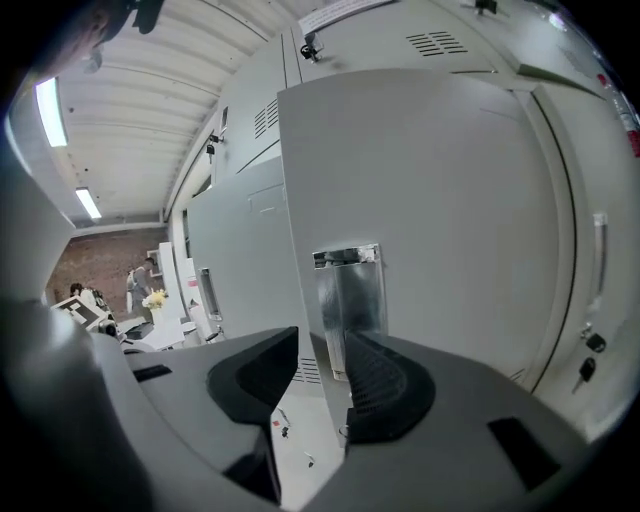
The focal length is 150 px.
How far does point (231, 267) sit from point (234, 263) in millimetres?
11

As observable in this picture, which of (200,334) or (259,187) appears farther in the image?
(200,334)

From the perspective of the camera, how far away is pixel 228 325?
0.252m

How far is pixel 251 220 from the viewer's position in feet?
0.707

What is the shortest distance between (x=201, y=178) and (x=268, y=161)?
8.980ft

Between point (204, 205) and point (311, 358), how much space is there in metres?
0.331

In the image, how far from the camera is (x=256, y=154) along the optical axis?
229 mm

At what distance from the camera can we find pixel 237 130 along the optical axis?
0.259 metres

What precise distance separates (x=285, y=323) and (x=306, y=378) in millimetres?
115

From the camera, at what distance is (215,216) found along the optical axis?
23.2 cm

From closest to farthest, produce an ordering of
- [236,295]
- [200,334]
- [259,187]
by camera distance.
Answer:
[259,187] → [236,295] → [200,334]

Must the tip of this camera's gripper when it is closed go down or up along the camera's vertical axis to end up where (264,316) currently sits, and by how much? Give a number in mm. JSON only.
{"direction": "down", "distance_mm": 48}

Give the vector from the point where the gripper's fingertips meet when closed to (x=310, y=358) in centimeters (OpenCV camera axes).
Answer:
(-1.0, 11.3, 10.6)

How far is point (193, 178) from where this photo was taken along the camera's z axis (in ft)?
5.929

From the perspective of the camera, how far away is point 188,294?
2.684 metres

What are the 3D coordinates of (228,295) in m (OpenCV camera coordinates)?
(-0.167, 0.074, 0.242)

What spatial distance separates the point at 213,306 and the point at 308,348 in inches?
8.10

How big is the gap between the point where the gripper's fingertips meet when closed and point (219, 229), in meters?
0.233

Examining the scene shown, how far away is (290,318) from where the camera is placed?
21.4 cm

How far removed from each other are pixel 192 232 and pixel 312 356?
12.83 inches

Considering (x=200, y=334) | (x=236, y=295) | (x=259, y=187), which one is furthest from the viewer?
(x=200, y=334)

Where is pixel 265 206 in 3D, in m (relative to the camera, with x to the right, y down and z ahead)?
(-0.082, -0.070, 0.208)

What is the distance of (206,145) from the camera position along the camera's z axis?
1319mm

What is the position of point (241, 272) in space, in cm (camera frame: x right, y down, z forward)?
(-13.0, 3.0, 22.9)

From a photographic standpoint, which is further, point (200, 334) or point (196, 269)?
point (200, 334)

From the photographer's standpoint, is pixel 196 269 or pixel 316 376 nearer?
pixel 316 376
